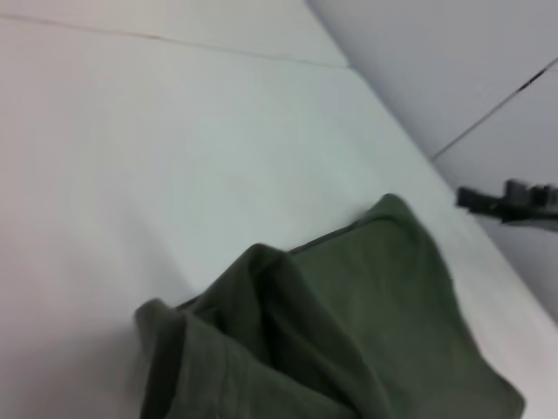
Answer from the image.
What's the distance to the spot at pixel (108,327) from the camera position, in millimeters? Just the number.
287

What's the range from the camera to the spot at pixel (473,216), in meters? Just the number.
0.886

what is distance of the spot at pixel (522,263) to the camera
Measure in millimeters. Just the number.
865

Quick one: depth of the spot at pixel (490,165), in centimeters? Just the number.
86.2

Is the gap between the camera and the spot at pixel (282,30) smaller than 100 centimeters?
yep

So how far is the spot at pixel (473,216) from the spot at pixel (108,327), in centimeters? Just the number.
73.4

